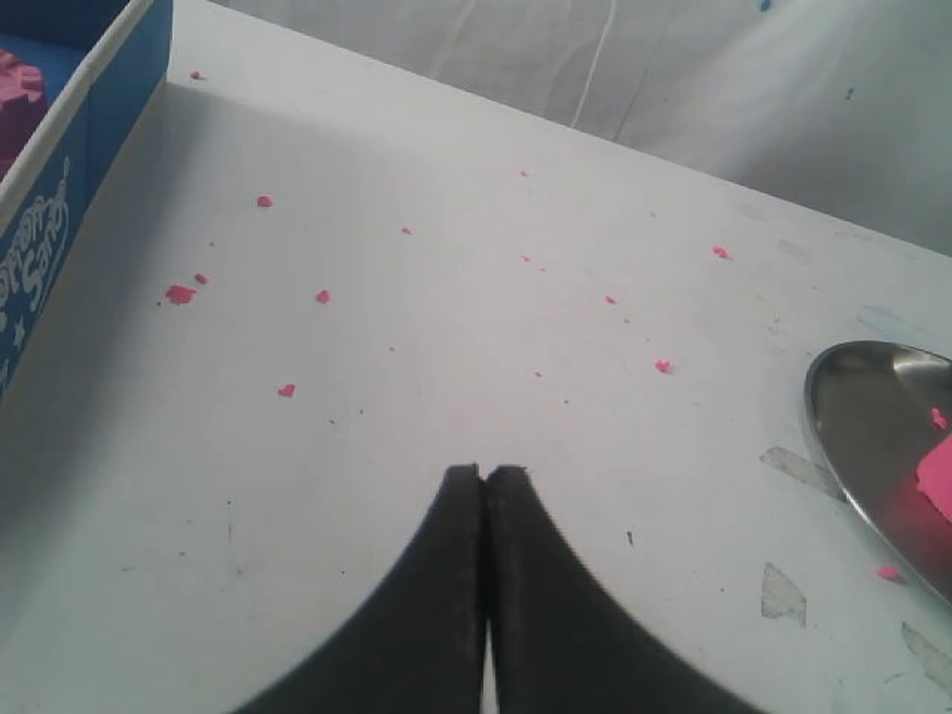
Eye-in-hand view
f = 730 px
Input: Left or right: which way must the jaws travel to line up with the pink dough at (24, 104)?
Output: Left
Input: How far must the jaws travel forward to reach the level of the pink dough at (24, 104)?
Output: Approximately 12.0 inches
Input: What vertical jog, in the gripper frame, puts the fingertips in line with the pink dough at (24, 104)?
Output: 1.7 inches up
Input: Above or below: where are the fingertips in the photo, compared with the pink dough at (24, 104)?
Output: Below
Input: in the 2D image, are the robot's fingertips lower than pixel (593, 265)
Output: Yes
